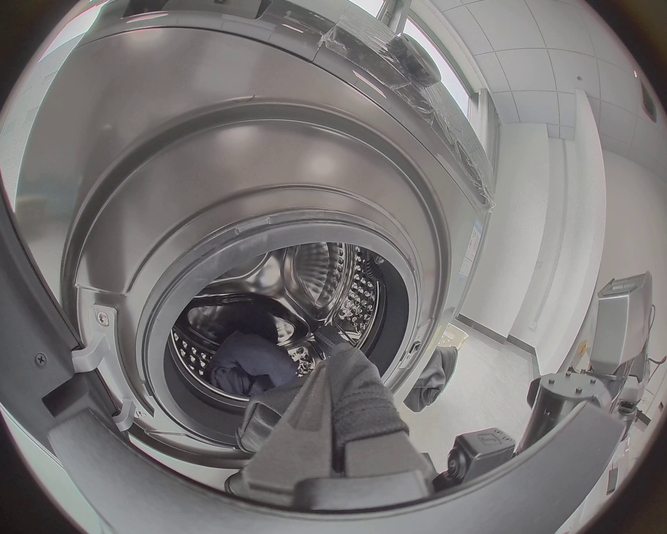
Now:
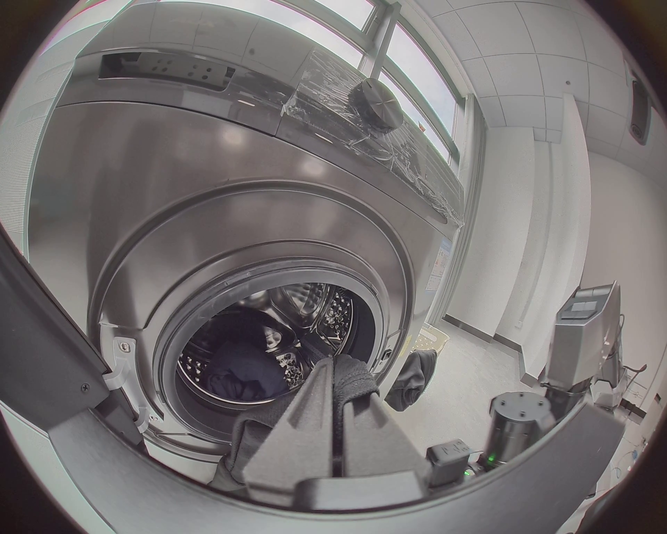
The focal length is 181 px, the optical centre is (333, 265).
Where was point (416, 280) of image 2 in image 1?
[452, 259]
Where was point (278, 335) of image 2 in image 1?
[291, 327]
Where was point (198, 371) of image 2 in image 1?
[203, 364]
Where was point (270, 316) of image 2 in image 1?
[282, 305]
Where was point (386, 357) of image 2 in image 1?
[414, 351]
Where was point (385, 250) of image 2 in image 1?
[425, 218]
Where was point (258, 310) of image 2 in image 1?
[270, 299]
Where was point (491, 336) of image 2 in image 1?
[505, 337]
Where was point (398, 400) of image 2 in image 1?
[416, 400]
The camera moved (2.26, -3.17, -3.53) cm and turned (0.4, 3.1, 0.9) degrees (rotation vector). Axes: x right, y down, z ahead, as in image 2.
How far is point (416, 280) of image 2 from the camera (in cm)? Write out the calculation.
Same point in image 1: (452, 259)
Lens distortion: too large to triangulate
Depth by eye ≈ 27.1 cm
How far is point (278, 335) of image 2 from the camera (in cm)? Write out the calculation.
Same point in image 1: (291, 327)
Lens distortion: small
Without the rotation = (291, 327) rotated by (-0.4, -3.1, -0.9) degrees = (281, 330)
Shift in y = 330 - 335 = -5 px, too small to triangulate
Depth by eye ≈ 52.1 cm
